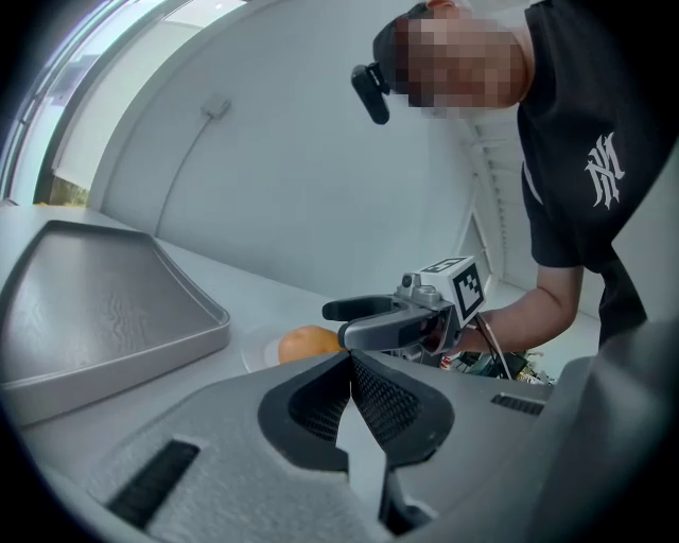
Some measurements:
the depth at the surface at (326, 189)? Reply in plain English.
About 625 millimetres.
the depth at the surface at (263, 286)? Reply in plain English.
416 millimetres or so.
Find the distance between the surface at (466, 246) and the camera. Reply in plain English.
About 1866 millimetres from the camera.
